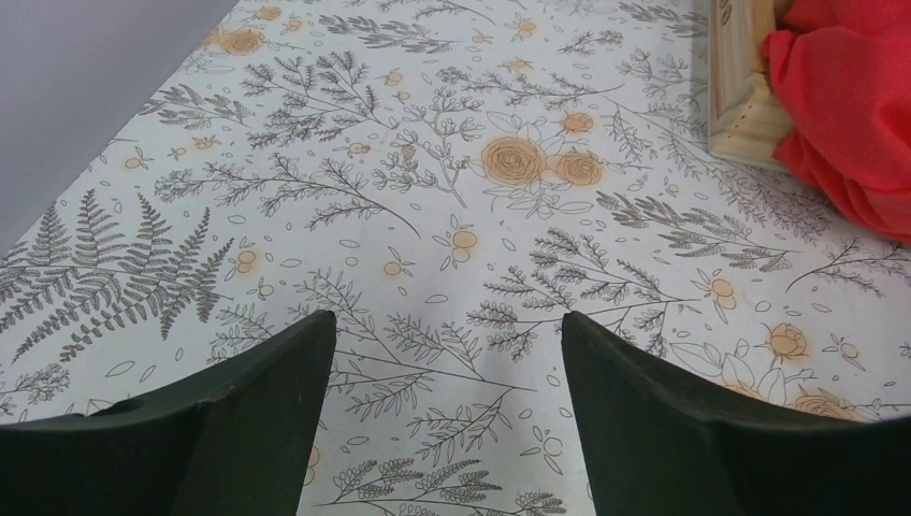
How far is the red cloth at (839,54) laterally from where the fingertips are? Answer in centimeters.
Right: 17.8cm.
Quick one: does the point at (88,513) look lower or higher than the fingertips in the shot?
Lower.
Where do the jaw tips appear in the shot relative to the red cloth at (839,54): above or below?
Below.
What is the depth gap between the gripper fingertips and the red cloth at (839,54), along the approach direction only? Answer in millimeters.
128mm.
